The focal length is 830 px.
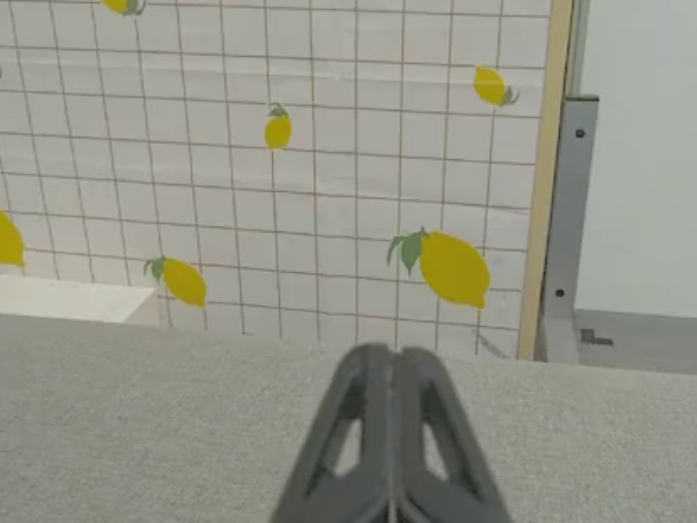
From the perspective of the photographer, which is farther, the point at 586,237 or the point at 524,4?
the point at 586,237

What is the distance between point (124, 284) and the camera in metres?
1.067

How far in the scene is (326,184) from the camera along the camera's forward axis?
0.957 metres

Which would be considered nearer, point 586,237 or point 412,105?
point 412,105

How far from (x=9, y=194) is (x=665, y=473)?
913 mm

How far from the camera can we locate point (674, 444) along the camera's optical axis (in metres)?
0.378

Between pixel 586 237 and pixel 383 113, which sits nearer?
pixel 383 113

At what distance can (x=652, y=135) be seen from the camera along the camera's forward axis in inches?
40.40

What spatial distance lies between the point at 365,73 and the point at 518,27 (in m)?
0.166

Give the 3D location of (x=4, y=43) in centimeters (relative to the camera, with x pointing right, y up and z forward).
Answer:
(-39.7, 25.2, 97.2)

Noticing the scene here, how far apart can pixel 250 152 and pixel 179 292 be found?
21.5cm

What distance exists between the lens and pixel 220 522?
0.319 m

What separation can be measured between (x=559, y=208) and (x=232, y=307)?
43.5 centimetres

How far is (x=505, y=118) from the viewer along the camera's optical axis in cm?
88.5

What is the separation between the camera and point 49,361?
44.9cm

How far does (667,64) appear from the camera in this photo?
3.254ft

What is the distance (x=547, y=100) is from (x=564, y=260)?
0.929 feet

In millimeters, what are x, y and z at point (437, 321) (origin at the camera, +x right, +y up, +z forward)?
(108, -73, 991)

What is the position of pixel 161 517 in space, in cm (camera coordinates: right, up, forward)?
(-7.3, -10.0, 32.2)

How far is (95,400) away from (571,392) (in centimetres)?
24.0

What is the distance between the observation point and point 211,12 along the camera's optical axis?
0.909 metres
